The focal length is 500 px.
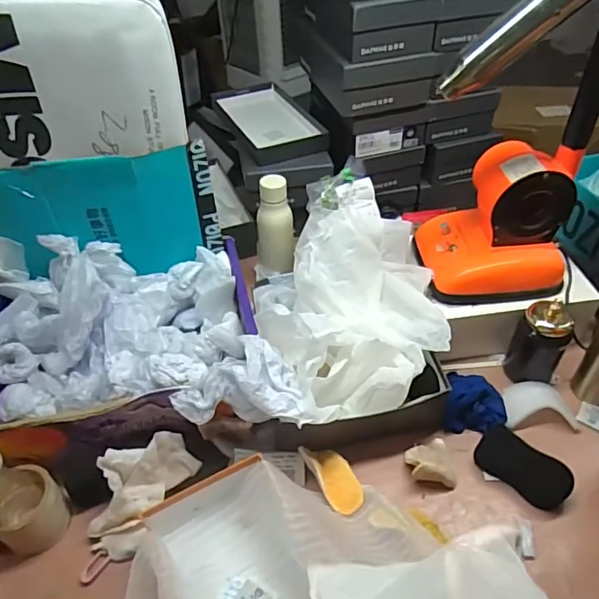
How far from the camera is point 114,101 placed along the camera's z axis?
701 mm

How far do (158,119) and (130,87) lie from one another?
5.5 centimetres

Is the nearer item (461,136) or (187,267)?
(187,267)

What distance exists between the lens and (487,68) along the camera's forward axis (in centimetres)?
62.8

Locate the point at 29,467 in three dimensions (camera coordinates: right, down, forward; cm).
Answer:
(-36.0, 22.4, 67.4)

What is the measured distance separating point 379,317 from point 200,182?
0.359 m

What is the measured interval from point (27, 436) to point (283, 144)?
0.697m

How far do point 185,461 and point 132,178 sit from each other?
0.425m

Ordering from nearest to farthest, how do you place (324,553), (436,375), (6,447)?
(324,553) < (6,447) < (436,375)

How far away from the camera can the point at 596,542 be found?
656 millimetres

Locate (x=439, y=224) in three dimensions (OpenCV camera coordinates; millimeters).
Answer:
(240, -129, 862)

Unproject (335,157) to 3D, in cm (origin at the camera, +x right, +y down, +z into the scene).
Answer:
(7.3, -29.4, 104.0)

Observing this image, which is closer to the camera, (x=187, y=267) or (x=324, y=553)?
(x=324, y=553)

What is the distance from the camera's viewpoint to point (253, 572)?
0.646 m

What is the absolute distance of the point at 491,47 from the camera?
61.0 centimetres

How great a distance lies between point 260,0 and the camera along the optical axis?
2.068m

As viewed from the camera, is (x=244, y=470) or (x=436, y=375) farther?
(x=436, y=375)

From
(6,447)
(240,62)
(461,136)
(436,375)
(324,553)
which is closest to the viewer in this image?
(324,553)

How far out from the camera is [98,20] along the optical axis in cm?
62.2

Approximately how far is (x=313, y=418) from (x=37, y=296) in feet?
1.631

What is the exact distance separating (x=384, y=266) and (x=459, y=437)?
11.58 inches

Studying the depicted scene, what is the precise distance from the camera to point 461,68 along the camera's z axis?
2.063 ft

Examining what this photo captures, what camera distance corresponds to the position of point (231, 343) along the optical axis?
779 mm
